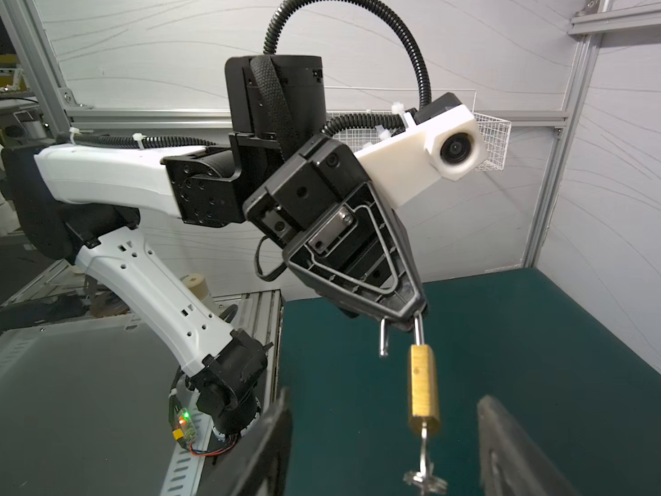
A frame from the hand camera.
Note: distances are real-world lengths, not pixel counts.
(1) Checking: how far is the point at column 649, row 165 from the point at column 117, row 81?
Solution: 99 cm
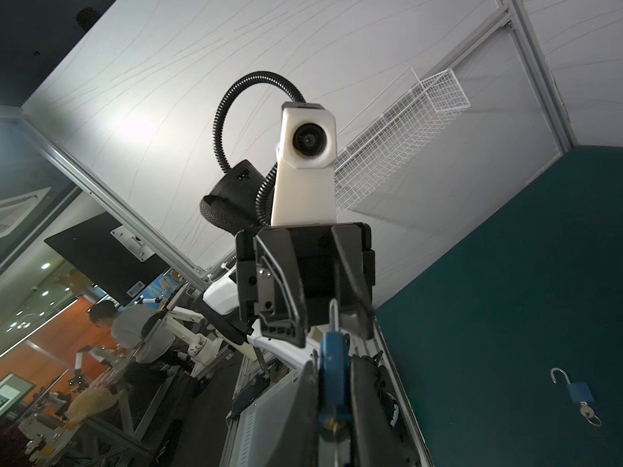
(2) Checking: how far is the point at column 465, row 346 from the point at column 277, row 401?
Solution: 57 cm
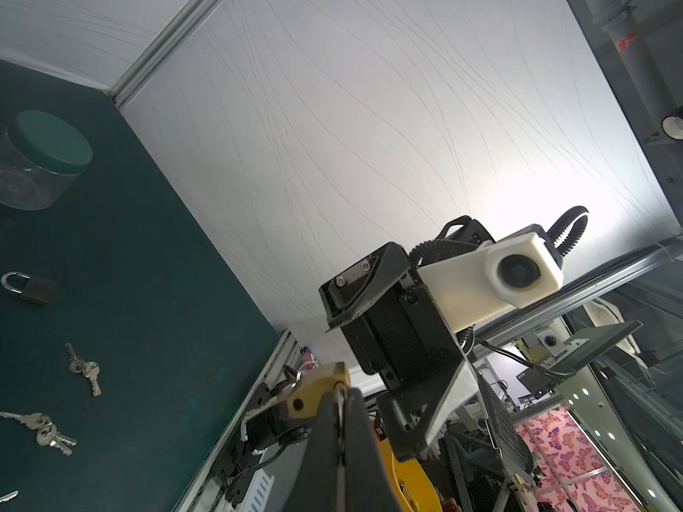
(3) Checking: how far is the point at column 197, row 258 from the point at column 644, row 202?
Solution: 101 cm
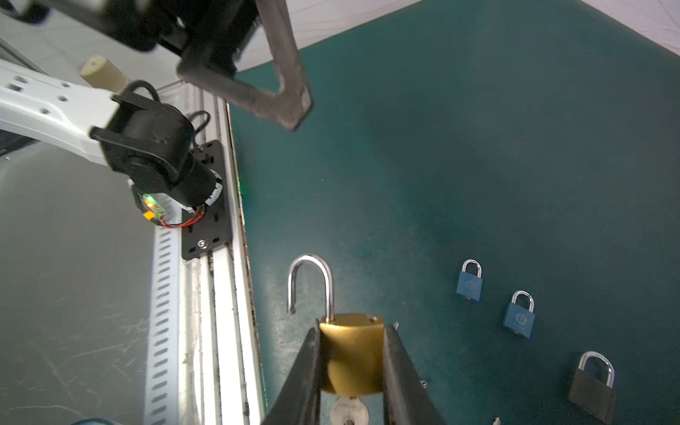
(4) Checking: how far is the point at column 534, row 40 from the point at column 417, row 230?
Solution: 42 cm
